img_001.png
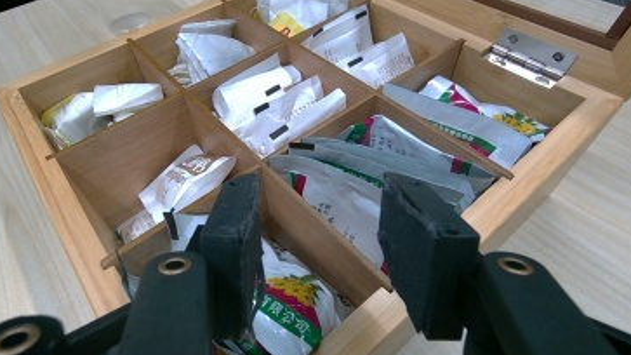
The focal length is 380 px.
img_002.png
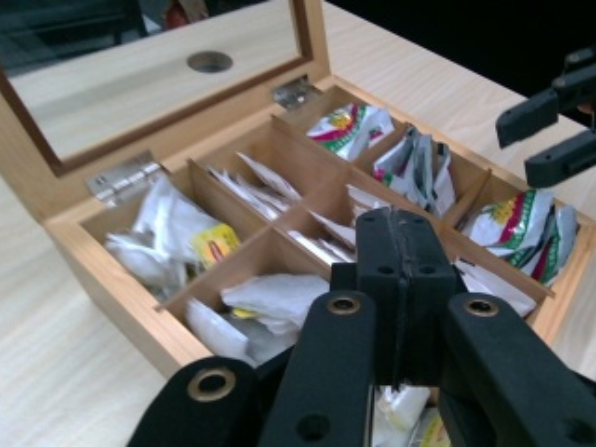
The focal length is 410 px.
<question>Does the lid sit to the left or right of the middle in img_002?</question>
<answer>left</answer>
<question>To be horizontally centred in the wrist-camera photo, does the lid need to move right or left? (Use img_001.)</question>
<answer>left</answer>
